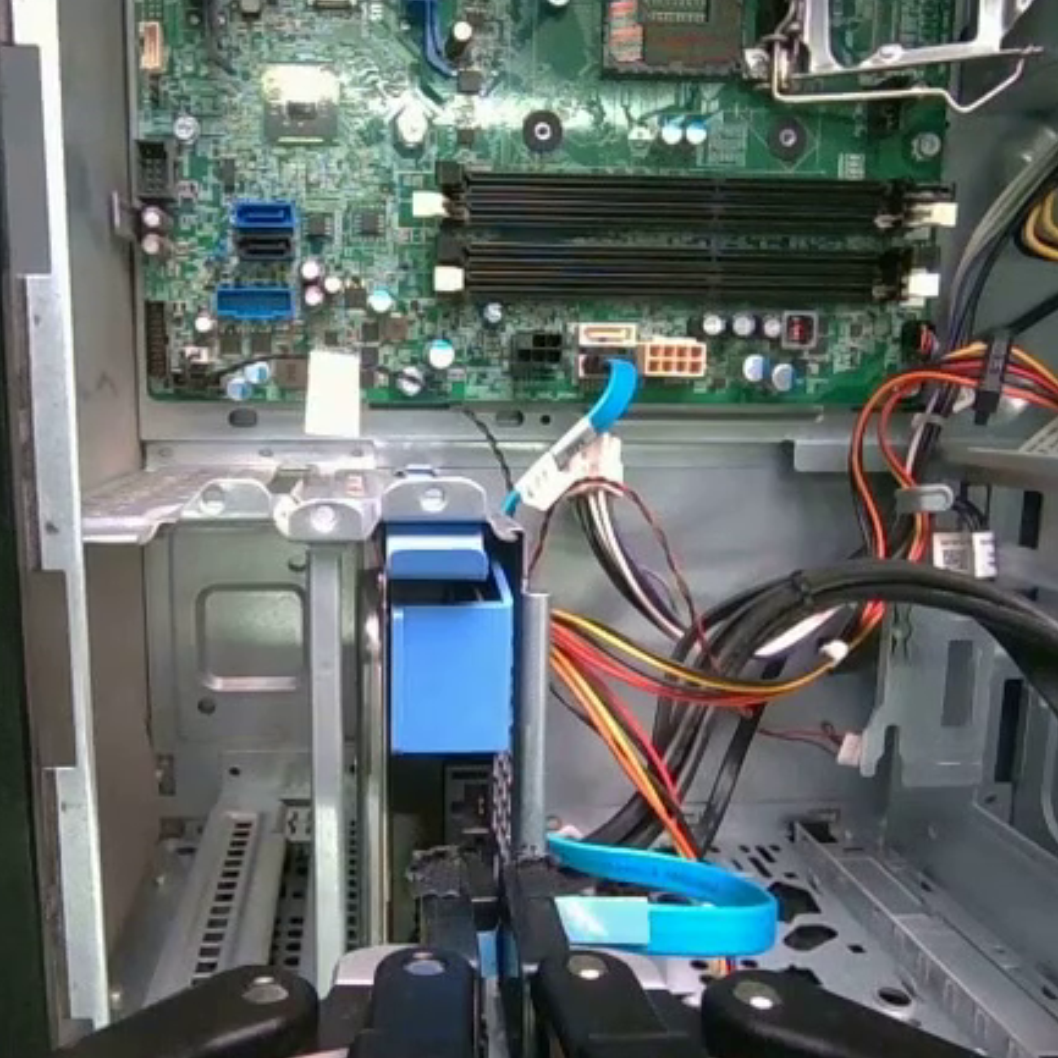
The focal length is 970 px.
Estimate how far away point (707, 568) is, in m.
0.33
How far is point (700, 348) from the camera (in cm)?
29.3
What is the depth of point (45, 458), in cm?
14.7
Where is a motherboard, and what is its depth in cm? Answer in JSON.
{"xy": [492, 169], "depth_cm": 29.0}
